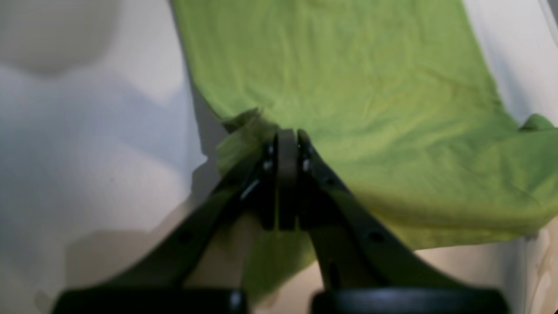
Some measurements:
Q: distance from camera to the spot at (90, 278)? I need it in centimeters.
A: About 15.9 centimeters from the camera.
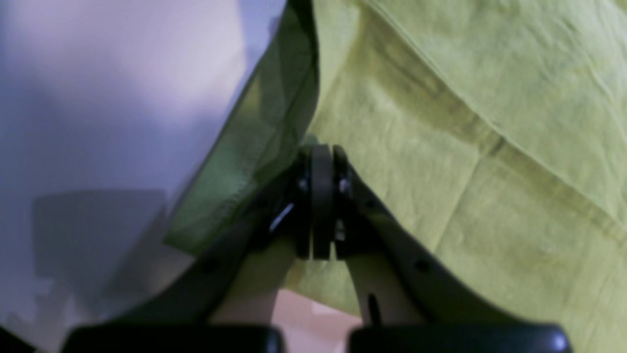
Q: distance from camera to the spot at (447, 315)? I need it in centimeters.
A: About 5.1 centimeters from the camera.
